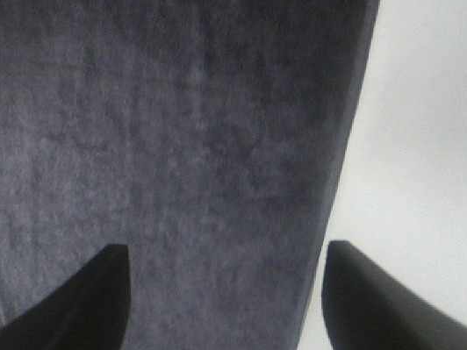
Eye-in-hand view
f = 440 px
Does the TCP fall short of the towel at (163, 123) after 200 millimeters along its heading? Reply YES or NO. -> NO
Sideways move to line up with the towel at (163, 123), please. Roughly is fine. -> It comes to 34 millimeters left.
